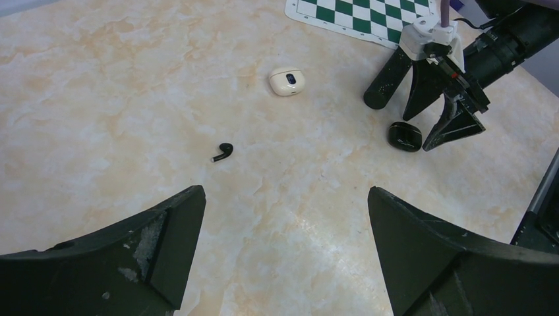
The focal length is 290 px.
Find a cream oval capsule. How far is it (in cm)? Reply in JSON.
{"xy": [286, 77], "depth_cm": 42.0}
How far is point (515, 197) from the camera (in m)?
0.466
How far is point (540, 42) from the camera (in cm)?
32.2
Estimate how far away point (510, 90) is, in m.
0.581
